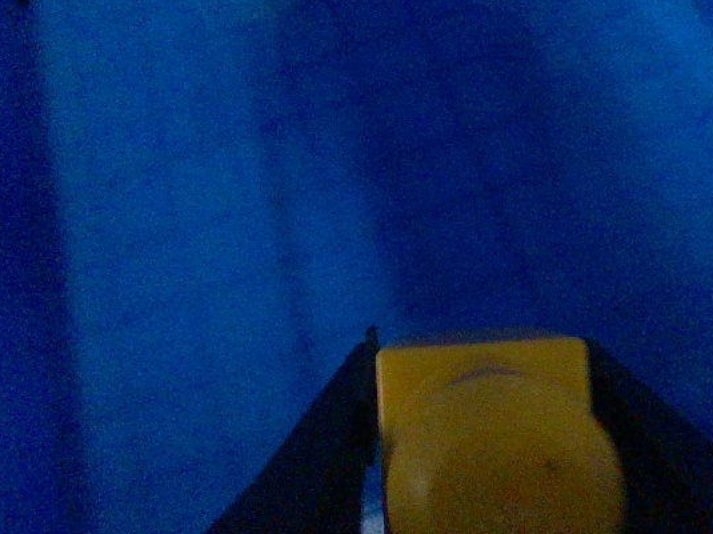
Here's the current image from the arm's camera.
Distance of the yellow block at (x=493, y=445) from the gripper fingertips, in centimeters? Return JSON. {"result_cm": 3.1}
